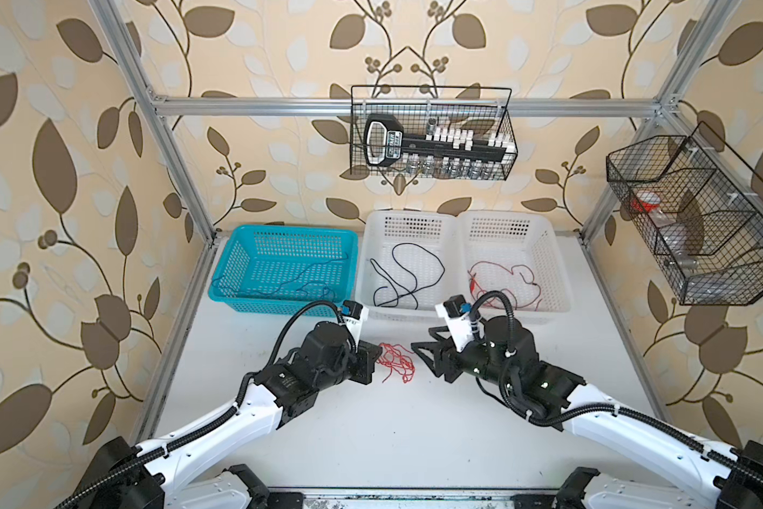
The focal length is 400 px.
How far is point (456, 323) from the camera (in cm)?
67.2
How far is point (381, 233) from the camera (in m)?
1.17
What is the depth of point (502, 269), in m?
1.12
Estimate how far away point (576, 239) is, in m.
1.22
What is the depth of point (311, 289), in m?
1.09
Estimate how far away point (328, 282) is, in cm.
111.2
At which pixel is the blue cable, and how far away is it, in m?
(305, 283), 1.098 m
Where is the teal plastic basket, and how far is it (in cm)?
(283, 270), 113.7 cm
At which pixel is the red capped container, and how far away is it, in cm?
(647, 201), 81.8 cm
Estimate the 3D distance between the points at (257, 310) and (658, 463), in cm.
84.7
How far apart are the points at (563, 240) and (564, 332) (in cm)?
34.3
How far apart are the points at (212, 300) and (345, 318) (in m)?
0.42
